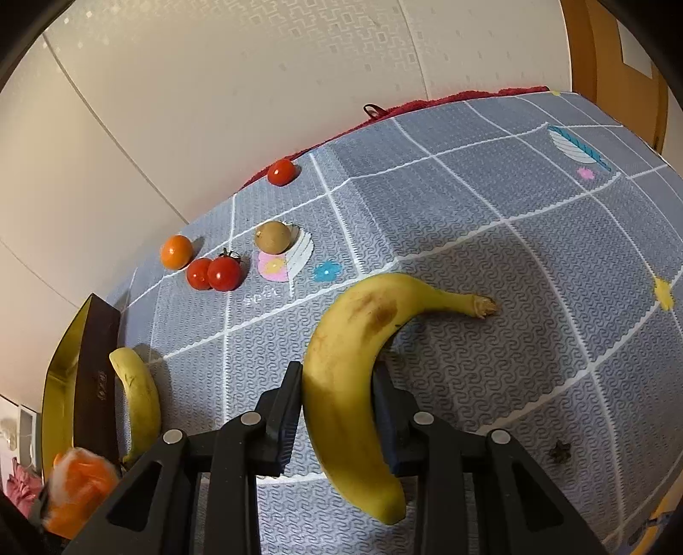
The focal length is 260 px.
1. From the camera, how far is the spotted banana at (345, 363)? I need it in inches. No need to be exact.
4 inches.
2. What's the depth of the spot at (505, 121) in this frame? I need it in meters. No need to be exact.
0.20 meters.
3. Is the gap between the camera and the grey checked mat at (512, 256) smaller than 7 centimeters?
No.
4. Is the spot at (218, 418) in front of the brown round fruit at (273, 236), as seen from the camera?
Yes.
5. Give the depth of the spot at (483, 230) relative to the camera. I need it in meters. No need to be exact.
0.15 meters.
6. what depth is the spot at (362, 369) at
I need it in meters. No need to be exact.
0.11 meters.
